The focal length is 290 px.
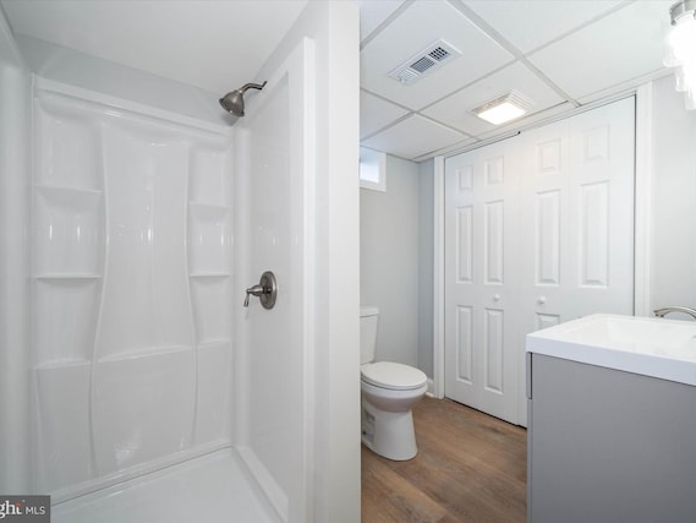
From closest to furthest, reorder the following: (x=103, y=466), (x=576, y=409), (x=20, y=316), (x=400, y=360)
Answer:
(x=576, y=409)
(x=20, y=316)
(x=103, y=466)
(x=400, y=360)

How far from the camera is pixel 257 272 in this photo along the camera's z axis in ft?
4.96

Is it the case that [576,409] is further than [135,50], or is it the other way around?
[135,50]

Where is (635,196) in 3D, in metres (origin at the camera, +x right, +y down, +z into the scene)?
(1.60, -0.36, 1.55)

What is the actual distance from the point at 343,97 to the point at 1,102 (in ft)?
4.29

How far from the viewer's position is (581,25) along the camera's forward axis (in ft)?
3.67

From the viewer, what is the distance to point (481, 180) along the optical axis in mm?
2246

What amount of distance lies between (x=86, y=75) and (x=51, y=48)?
14 cm

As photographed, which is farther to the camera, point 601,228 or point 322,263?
point 601,228

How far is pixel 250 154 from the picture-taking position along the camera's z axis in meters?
1.63

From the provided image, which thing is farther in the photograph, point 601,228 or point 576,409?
point 601,228

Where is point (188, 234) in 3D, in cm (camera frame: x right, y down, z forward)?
(-90, -15, 167)

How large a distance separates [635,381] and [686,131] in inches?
58.5

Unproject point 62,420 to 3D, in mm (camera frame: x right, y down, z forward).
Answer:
(-1286, 720, 1353)

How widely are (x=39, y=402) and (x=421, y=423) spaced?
6.94 feet

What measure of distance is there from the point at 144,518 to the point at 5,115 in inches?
68.2

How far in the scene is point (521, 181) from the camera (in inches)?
79.3

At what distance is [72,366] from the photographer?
137cm

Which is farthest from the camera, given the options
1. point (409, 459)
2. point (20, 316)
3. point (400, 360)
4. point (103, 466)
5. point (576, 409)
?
point (400, 360)

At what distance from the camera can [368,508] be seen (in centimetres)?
136

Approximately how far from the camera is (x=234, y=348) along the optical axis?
1.75 m

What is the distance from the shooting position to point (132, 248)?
151 cm

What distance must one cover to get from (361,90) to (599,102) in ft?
4.64
